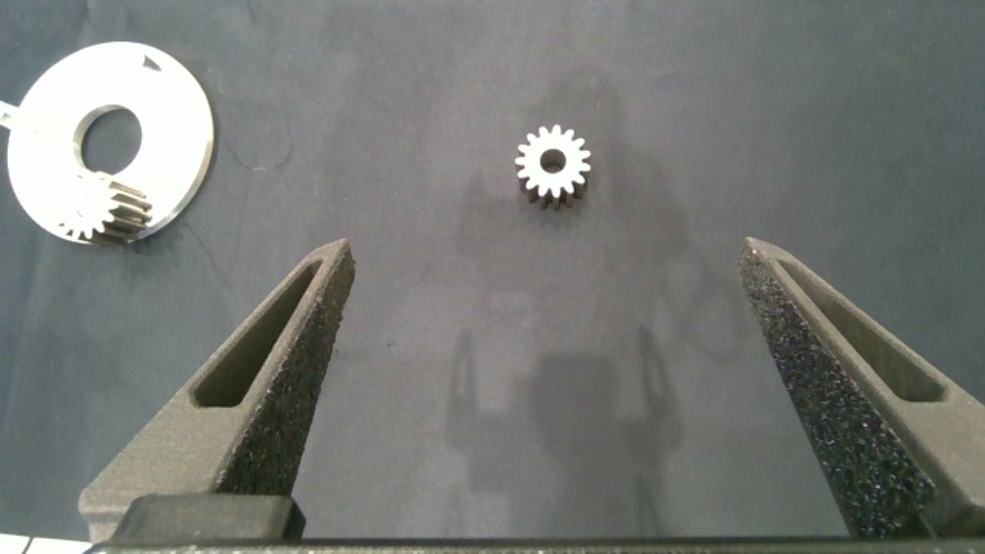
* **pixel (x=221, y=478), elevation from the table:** 22.6 centimetres
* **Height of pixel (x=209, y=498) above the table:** 22.9 centimetres
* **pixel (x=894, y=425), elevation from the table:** 21.2 centimetres
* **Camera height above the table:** 29.3 centimetres
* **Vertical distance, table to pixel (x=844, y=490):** 19.8 centimetres
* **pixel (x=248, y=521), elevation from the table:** 23.0 centimetres
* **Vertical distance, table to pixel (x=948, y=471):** 21.9 centimetres
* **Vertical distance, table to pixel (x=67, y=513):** 0.0 centimetres
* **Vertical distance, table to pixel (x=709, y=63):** 0.0 centimetres
